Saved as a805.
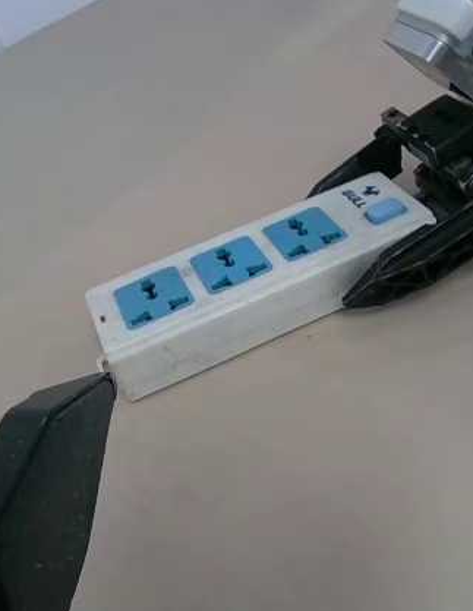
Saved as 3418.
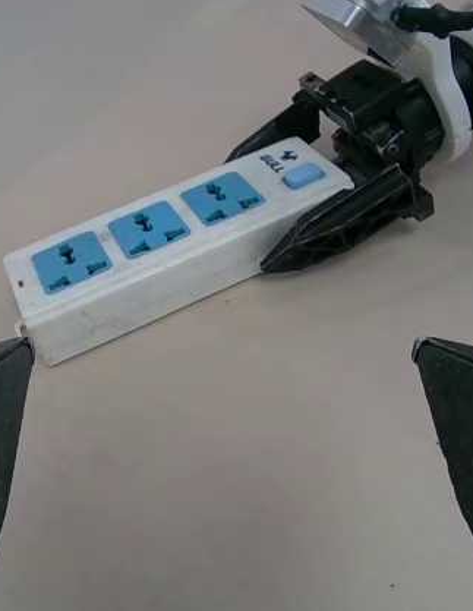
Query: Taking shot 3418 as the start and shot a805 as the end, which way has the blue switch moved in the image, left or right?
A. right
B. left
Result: A.
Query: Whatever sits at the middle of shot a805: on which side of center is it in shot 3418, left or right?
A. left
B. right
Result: A.
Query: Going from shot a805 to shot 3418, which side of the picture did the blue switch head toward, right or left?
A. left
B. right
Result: A.
